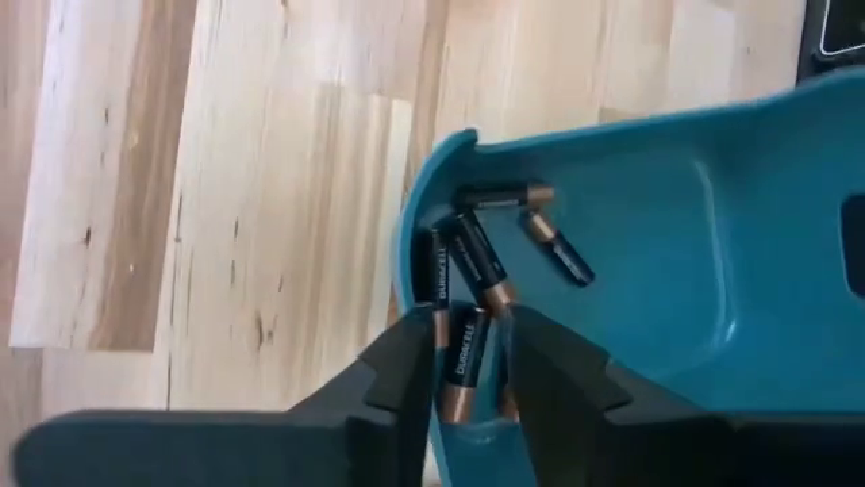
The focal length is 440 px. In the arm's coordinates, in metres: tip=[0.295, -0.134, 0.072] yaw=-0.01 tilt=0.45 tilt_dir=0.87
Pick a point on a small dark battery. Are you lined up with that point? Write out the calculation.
Small dark battery: pixel (545, 234)
Where the gripper would land: (401, 288)
Gap right in the picture ≈ 0.063 m
Gap up in the picture ≈ 0.024 m
Picture right, in the arm's axes = (cos(yaw), sin(yaw)) = (cos(-0.01), sin(-0.01)) = (1.000, -0.010)
Picture up, in the arm's axes = (-sin(yaw), cos(yaw)) = (0.010, 1.000)
Move = gap right × picture right + gap up × picture up = 0.063 × (1.000, -0.010) + 0.024 × (0.010, 1.000) = (0.063, 0.023) m
Goal = tip + move = (0.295, -0.134) + (0.063, 0.023) = (0.358, -0.111) m
Length of the move = √(0.063² + 0.023²) = 0.067 m
Lined up (within 0.02 m)? 0.067 ≥ 0.02, so no
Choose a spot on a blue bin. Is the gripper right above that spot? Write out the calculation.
Blue bin: pixel (704, 194)
Where the gripper would land: (401, 288)
Gap right in the picture ≈ 0.157 m
Gap up in the picture ≈ 0.046 m
Picture right, in the arm's axes = (cos(yaw), sin(yaw)) = (cos(-0.01), sin(-0.01)) = (1.000, -0.010)
Picture up, in the arm's axes = (-sin(yaw), cos(yaw)) = (0.010, 1.000)
Move = gap right × picture right + gap up × picture up = 0.157 × (1.000, -0.010) + 0.046 × (0.010, 1.000) = (0.157, 0.044) m
Goal = tip + move = (0.295, -0.134) + (0.157, 0.044) = (0.452, -0.090) m
Length of the move = √(0.157² + 0.044²) = 0.163 m
Lined up (within 0.02 m)? 0.163 ≥ 0.02, so no
